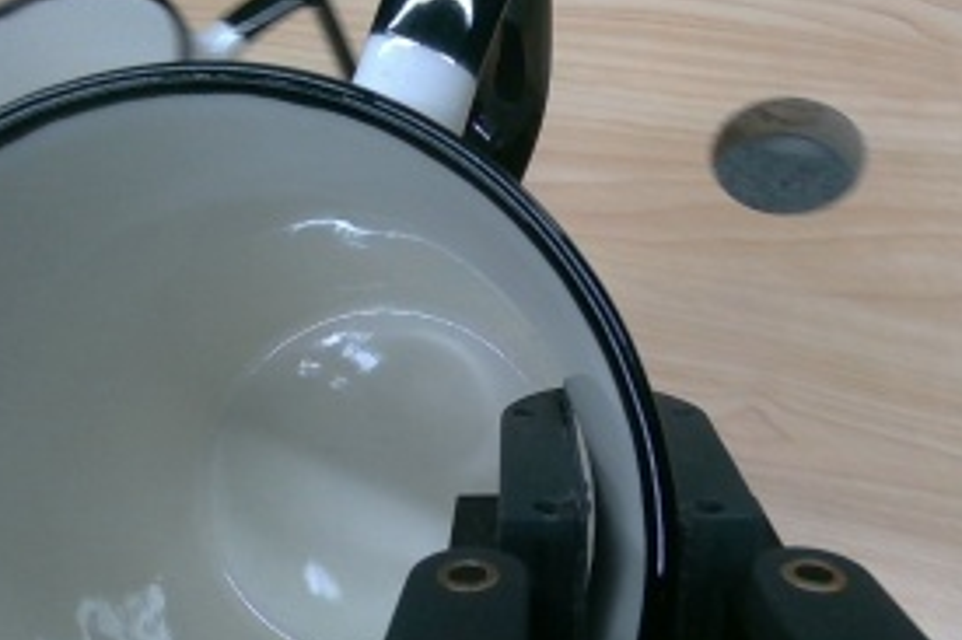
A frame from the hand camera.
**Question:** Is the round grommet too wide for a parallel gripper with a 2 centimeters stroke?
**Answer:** yes

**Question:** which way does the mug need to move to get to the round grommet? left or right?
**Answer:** right

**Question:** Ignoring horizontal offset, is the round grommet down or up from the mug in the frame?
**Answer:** up

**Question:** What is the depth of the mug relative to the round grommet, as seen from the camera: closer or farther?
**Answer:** closer

